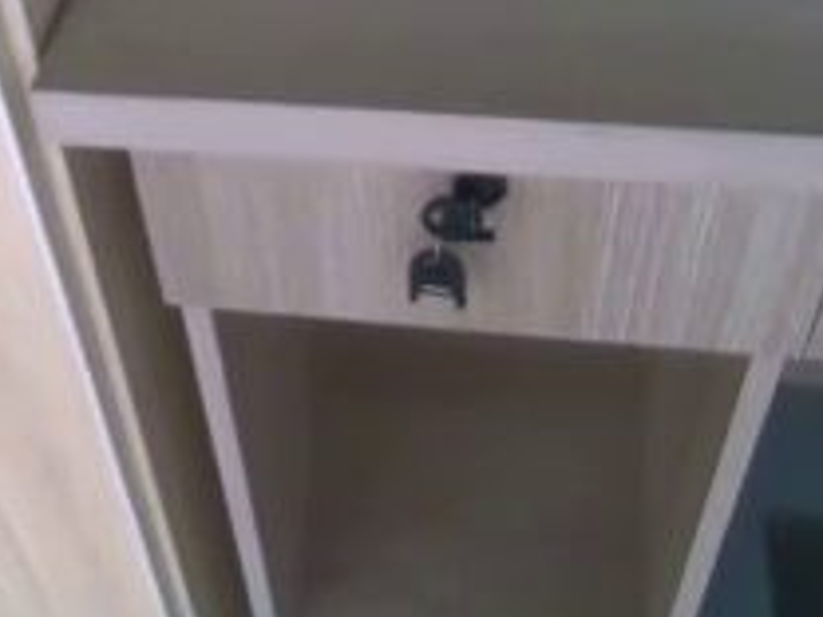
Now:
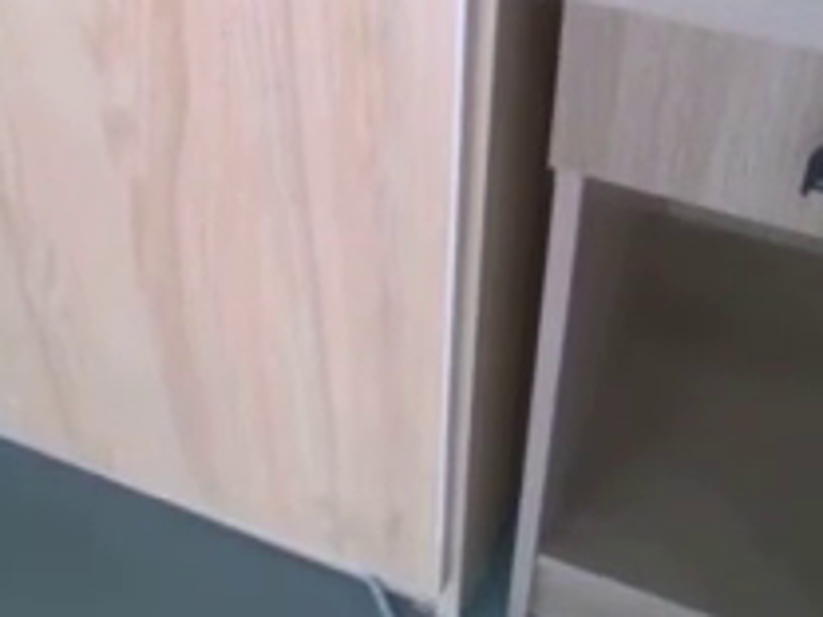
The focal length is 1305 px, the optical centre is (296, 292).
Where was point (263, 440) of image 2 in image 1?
out of view
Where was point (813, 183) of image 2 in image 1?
[419, 288]
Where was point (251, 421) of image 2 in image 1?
out of view
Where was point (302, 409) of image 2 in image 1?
[1, 571]
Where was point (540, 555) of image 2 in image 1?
out of view
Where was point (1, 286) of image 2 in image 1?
out of view
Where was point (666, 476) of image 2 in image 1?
[401, 536]
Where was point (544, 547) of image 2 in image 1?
out of view
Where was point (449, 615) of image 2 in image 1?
out of view
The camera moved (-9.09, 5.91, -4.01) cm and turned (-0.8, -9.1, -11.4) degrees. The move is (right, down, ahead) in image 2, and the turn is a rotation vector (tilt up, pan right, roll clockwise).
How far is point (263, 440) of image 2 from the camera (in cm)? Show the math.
In image 1: out of view, so can't triangulate
Depth ~ 95.7 cm
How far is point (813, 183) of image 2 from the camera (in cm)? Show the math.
In image 1: (419, 288)
Lens distortion: small
Corrected for the turn = (419, 288) rotated by (0.8, 9.1, 11.4) degrees = (632, 316)
Parallax in x = 632 - 813 = -181 px
Pixels from centre = 632 - 296 = 336 px
Depth = (focal length * move right - pixels from centre * move ahead) / parallax = (1305 * (-9.09) - 336 * (-4.01)) / (-181) = (-11862.45 - (-1347.36)) / (-181) = -10515.09 / (-181) = 58.1 cm
